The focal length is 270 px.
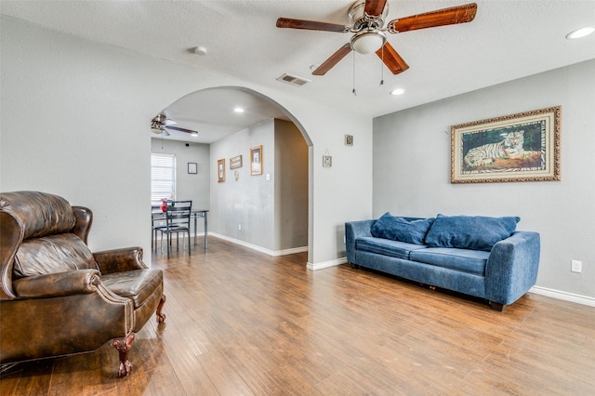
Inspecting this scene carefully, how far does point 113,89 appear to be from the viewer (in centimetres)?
245

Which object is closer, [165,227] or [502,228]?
[502,228]

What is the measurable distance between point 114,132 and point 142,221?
848 millimetres

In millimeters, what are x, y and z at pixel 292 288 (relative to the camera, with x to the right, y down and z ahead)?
(-60, 1065, 3182)

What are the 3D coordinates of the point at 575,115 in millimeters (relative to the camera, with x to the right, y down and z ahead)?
(2865, -850, 2797)

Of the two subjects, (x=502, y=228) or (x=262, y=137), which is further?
(x=262, y=137)

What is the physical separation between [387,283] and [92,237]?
3176 millimetres

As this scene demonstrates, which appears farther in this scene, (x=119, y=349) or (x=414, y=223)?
(x=414, y=223)

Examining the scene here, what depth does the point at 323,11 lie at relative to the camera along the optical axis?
2.02 meters

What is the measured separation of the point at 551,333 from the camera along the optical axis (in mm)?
2146

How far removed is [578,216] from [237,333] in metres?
3.54

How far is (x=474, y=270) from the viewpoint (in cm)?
271

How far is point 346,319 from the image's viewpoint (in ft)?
7.84

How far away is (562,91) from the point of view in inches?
113

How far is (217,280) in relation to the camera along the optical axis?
346 cm

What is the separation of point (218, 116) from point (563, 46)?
4.52 meters

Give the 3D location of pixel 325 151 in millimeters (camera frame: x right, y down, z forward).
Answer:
(430, -712, 4109)

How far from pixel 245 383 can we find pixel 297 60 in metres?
2.73

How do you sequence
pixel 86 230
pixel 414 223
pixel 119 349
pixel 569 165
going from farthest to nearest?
pixel 414 223 → pixel 569 165 → pixel 86 230 → pixel 119 349

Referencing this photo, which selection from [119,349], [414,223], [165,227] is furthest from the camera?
[165,227]

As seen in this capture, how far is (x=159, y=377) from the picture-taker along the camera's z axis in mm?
1621

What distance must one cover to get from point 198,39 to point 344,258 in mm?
3510

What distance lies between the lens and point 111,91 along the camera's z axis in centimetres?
243
